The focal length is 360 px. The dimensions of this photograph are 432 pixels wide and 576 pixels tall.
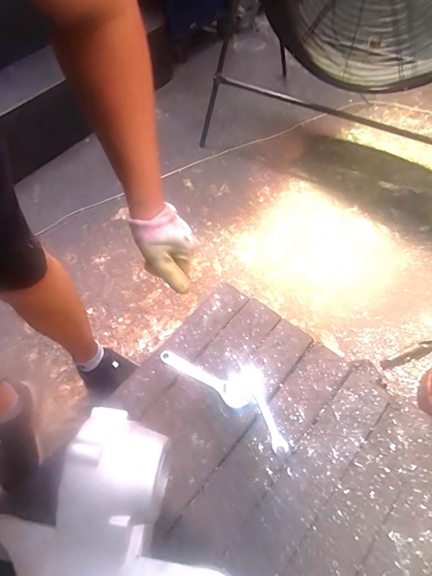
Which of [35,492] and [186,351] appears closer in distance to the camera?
[186,351]

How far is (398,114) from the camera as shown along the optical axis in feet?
4.604

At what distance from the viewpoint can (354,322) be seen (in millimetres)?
1049

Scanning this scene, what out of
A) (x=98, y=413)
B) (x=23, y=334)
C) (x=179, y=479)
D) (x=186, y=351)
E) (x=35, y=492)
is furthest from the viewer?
(x=23, y=334)

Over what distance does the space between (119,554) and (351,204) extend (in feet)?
3.879

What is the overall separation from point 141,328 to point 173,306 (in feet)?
0.384

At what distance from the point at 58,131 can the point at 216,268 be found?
36.69 inches

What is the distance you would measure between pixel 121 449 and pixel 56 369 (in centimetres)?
64.7

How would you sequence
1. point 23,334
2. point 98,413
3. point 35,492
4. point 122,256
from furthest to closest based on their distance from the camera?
point 122,256 > point 23,334 > point 35,492 > point 98,413

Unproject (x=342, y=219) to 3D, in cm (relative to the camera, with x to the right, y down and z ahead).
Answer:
(44.2, -24.0, 126.1)

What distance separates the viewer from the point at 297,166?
1301 millimetres

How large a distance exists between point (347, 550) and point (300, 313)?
61.1cm

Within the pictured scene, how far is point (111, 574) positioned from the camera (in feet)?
1.411

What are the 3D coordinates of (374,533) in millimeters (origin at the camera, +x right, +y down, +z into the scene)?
(248, 384, 562)

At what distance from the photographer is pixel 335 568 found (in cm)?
54.1

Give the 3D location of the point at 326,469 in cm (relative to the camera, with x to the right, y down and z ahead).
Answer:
(19.0, 31.0, 61.5)

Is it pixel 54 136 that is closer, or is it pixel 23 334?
pixel 23 334

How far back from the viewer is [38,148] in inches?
58.78

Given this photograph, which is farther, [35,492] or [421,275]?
[421,275]

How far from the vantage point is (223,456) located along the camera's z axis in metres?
0.628

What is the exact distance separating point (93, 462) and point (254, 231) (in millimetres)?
929

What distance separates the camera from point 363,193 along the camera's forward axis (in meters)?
1.282

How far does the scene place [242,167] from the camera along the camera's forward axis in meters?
1.365
